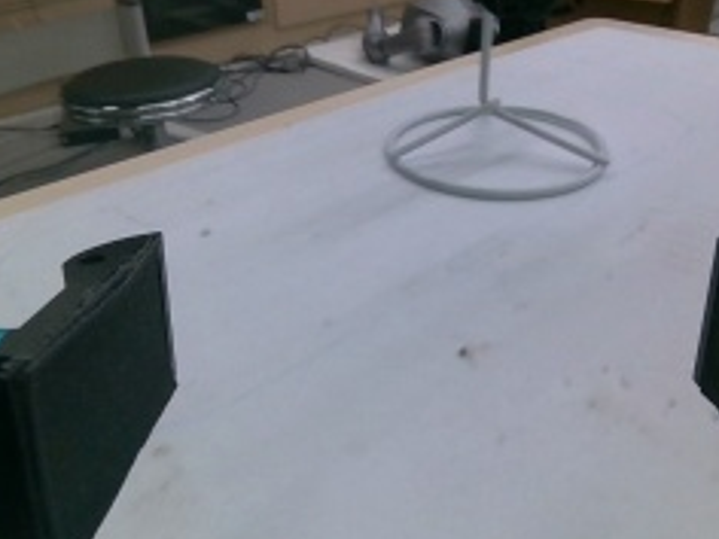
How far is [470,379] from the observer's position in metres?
0.246

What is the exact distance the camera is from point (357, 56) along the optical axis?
2754 mm

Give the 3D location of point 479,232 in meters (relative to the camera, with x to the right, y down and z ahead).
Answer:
(0.061, -0.019, 0.333)

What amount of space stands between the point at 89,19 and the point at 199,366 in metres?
1.807

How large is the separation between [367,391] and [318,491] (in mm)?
45

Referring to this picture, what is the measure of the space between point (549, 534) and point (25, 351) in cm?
16.7

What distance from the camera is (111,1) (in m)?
1.889

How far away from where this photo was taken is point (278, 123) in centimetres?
50.4

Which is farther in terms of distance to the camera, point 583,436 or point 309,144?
point 309,144

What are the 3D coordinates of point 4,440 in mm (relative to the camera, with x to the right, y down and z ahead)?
(-34, 16, 64)

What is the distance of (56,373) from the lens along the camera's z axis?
2.69 inches

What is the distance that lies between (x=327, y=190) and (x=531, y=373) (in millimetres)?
176

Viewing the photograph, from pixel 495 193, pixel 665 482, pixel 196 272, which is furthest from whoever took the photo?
pixel 495 193

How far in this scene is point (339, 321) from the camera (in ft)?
0.912

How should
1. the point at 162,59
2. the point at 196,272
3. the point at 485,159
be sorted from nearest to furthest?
the point at 196,272 → the point at 485,159 → the point at 162,59

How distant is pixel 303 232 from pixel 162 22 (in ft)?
8.115

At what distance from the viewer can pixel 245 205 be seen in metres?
0.365

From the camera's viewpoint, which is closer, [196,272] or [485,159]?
[196,272]

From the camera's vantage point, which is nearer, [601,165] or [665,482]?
[665,482]

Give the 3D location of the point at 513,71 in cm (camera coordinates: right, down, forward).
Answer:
(13.0, -16.7, 54.7)

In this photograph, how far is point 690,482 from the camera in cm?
20.4

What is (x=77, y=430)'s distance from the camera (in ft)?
0.238

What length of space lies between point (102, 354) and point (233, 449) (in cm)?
15.3
